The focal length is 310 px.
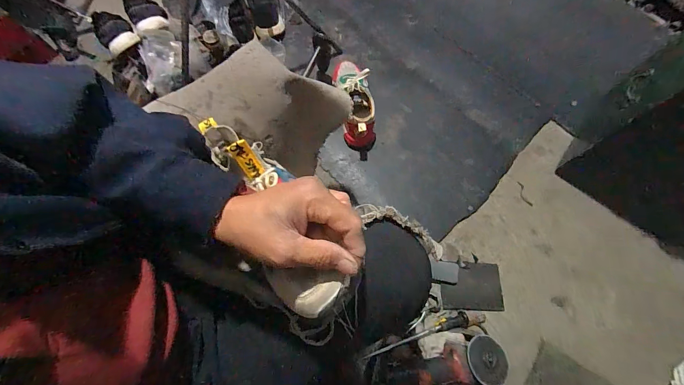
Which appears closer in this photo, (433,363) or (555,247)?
(433,363)

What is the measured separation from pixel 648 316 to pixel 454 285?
0.40 meters

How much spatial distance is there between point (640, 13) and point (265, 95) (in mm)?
1188

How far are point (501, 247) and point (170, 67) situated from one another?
933 mm

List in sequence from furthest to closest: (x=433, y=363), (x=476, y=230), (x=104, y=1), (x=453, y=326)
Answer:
(x=104, y=1) > (x=476, y=230) > (x=453, y=326) > (x=433, y=363)

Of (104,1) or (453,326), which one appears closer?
(453,326)

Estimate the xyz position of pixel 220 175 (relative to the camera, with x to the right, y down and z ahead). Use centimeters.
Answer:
(-14.6, -2.0, 37.6)

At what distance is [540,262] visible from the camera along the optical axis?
73.9 centimetres

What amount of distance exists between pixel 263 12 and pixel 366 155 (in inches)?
20.55

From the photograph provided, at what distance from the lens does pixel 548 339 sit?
0.68 m

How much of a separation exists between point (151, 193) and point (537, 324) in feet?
2.60

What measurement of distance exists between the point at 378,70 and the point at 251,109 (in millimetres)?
577

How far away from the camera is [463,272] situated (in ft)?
2.44

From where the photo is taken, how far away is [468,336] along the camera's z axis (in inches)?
26.86

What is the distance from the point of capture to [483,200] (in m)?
0.81

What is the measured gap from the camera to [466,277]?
739mm

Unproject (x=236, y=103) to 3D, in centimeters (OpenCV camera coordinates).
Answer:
(-14.2, -12.1, 42.2)

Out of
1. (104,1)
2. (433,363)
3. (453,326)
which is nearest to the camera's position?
(433,363)

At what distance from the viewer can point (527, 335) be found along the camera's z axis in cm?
69.1

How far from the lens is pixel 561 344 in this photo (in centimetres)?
67.6

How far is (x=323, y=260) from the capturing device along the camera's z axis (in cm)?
25.7

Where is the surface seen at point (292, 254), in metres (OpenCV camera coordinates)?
(-0.039, 0.049, 0.247)
